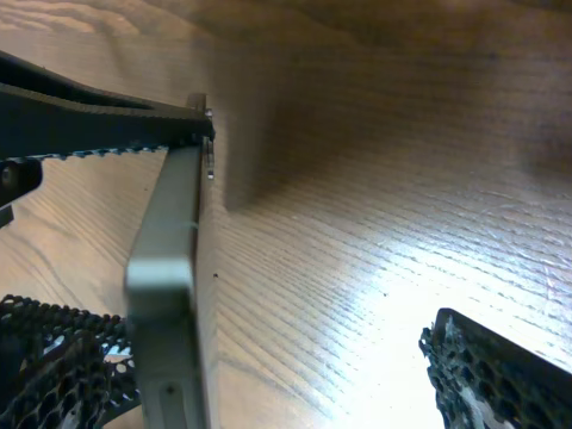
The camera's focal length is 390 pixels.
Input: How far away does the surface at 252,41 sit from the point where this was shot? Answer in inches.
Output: 7.7 in
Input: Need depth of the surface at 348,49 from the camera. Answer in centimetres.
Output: 16.8 cm
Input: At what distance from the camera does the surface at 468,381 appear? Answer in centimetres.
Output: 7.4 cm
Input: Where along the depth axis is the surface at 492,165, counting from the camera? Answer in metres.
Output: 0.143 m
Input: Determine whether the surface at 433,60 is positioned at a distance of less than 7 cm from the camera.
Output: Nope
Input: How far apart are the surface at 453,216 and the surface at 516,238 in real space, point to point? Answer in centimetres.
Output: 2.2 cm
